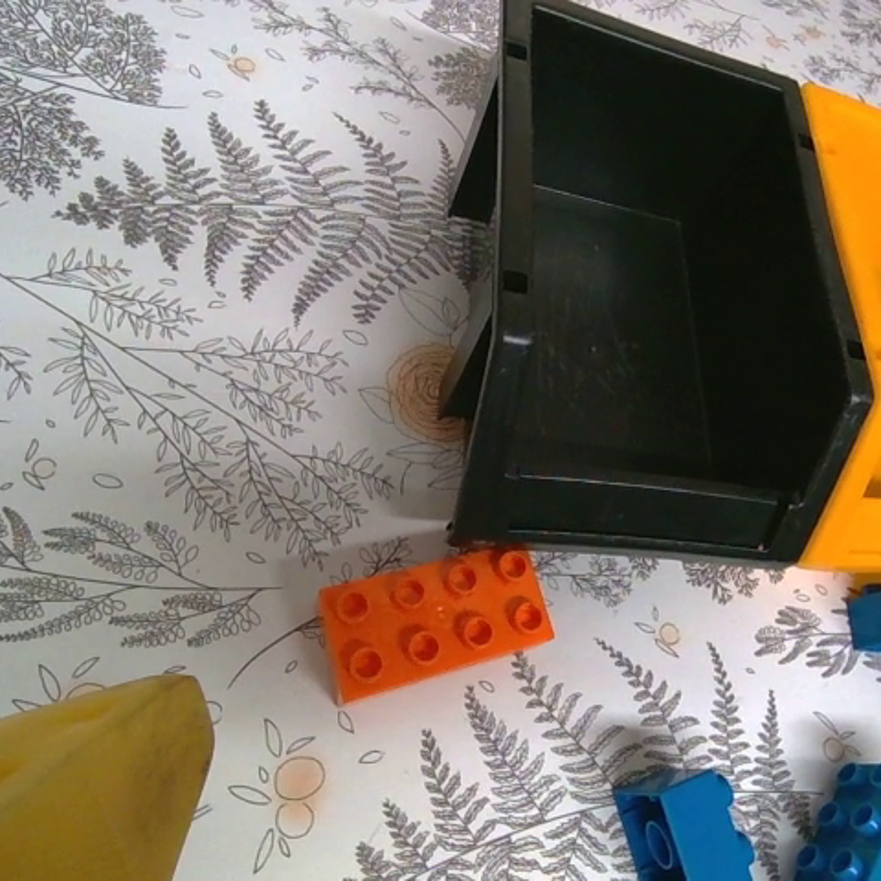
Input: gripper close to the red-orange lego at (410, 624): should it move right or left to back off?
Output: right
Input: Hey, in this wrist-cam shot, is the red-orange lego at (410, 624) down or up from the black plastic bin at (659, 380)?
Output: down
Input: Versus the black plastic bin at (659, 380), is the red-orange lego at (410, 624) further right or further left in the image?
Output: left
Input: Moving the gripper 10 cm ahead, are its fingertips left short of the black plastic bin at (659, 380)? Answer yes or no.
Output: yes
